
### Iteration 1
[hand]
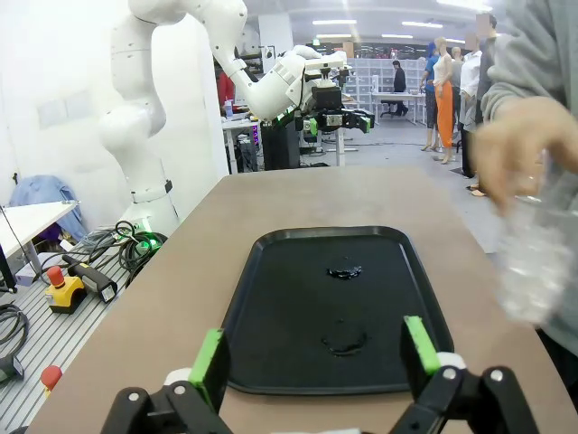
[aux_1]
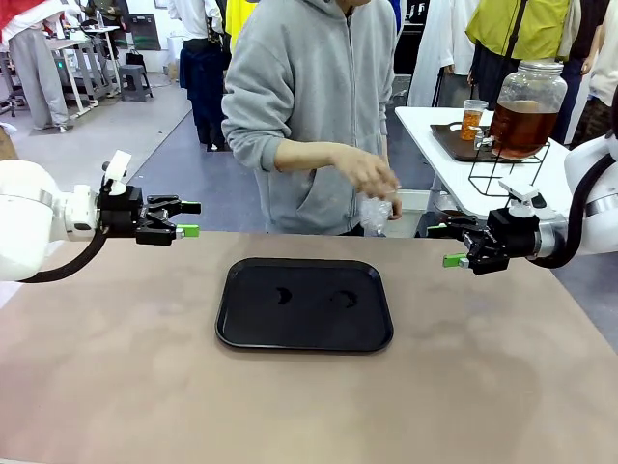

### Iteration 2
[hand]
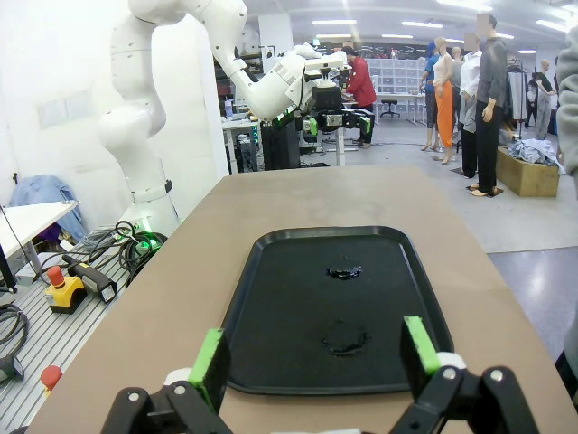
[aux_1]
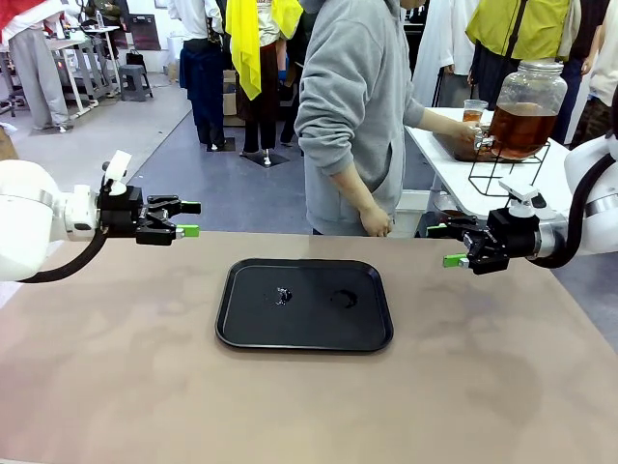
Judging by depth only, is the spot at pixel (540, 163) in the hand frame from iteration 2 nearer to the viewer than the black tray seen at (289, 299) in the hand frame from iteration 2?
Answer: nope
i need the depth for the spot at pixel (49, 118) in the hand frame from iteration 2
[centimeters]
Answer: 180.6 cm, roughly.
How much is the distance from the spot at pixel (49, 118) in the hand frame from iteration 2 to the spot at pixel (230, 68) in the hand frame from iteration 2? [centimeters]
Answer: About 202.6 cm.
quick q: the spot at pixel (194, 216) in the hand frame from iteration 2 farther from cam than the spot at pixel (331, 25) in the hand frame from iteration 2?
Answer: nope
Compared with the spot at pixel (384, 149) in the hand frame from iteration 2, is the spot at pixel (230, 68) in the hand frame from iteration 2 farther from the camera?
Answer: nope
